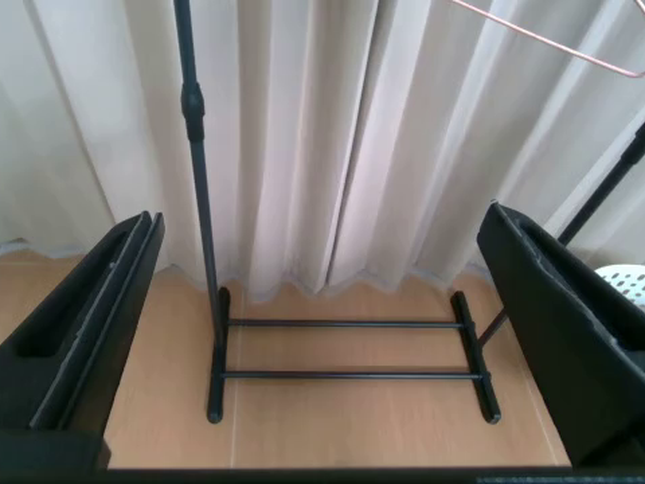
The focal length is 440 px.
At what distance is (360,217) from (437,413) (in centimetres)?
57.8

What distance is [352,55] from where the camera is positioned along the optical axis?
83.1cm

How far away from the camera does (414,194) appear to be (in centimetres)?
116.4

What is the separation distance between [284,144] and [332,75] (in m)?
0.203

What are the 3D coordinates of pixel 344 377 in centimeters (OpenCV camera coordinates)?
(5.8, 38.3, 125.8)

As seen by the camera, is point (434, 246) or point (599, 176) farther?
point (434, 246)

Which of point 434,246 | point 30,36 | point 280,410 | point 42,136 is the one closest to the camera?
point 30,36

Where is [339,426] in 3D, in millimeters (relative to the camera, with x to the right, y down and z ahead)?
(41, 491, 1173)

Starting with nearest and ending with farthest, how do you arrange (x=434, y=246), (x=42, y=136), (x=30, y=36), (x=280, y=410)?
1. (x=30, y=36)
2. (x=42, y=136)
3. (x=280, y=410)
4. (x=434, y=246)

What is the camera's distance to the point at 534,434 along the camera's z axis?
1.225m

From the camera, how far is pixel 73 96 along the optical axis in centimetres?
85.2

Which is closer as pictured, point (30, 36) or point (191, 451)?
point (30, 36)

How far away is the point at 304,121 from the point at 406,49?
0.262 metres

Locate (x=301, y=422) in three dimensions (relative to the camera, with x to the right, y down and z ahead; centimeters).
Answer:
(-5.9, 48.0, 116.5)

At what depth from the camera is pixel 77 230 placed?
1248 mm

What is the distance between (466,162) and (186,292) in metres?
0.920

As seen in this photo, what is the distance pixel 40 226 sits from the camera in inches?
50.06

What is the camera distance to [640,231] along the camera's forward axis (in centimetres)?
138.4

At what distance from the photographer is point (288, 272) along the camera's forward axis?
57.14 inches

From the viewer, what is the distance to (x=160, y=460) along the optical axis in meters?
1.058

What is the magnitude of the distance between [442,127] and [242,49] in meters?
0.462

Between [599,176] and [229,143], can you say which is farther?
[599,176]

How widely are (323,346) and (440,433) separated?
391mm
